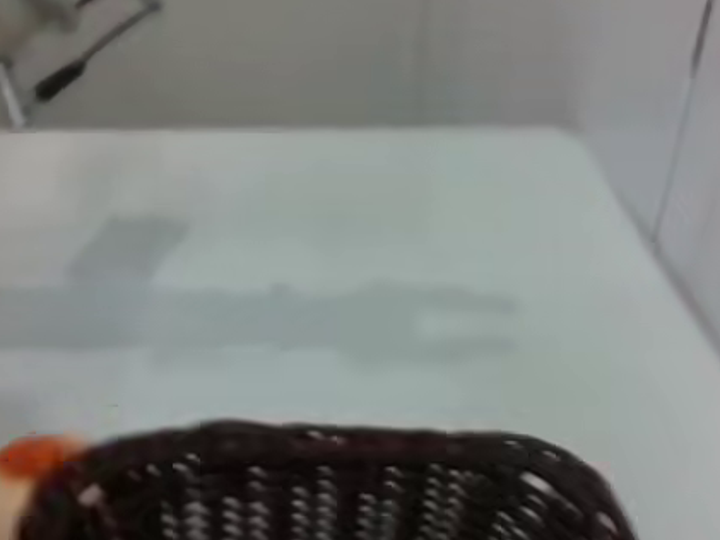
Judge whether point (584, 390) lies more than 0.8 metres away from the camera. no
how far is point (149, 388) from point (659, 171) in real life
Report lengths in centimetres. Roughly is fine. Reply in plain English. The real-world distance between point (659, 171) and point (149, 388) is approximately 37 centimetres.
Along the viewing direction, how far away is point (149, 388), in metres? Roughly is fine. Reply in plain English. The range from the camera to point (149, 388) is 0.56 metres.
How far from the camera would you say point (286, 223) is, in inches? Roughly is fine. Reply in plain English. Point (286, 223) is at a depth of 28 inches.
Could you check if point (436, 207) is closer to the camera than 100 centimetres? yes
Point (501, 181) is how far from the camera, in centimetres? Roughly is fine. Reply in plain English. The depth of point (501, 181) is 79 centimetres.
